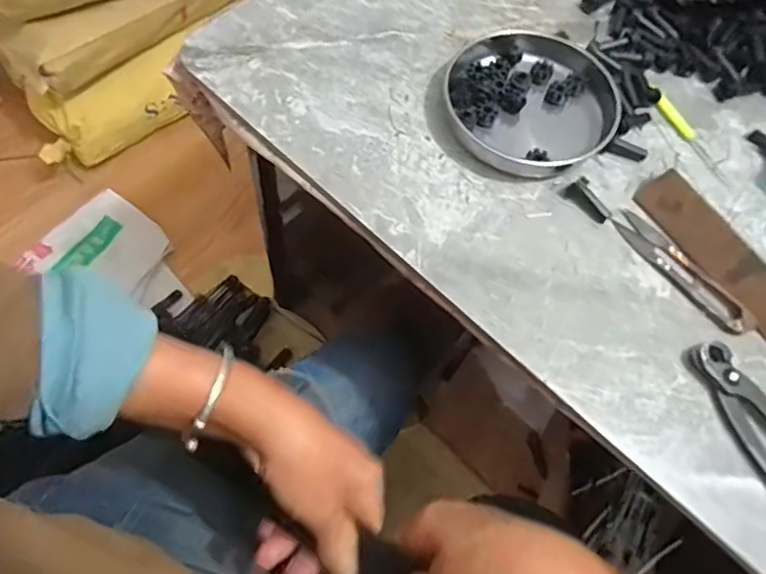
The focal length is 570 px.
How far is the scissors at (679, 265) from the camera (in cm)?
42.6
